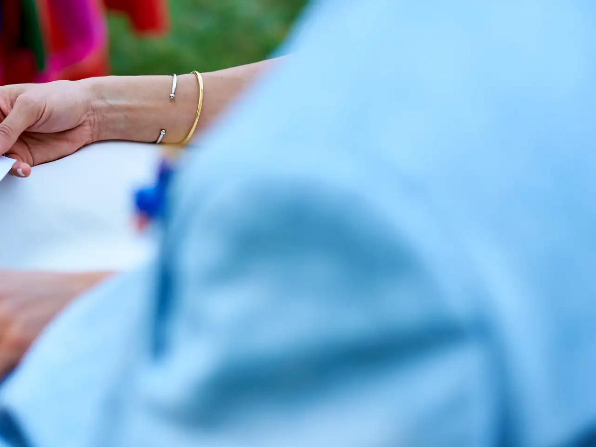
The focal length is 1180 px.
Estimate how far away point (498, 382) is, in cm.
52.1
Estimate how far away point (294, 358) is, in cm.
52.2
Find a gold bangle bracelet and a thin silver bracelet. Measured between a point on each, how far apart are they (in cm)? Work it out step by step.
Gold bangle bracelet: pixel (198, 109), depth ≈ 87.8 cm
Thin silver bracelet: pixel (170, 97), depth ≈ 87.5 cm
Difference across the image ≈ 2.2 cm
Depth difference = 87.8 − 87.5 = 0.3 cm
Straight-line distance = √(difference across the image² + depth difference²) = √(2.2² + 0.3²) = 2.2 cm
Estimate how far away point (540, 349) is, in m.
0.524
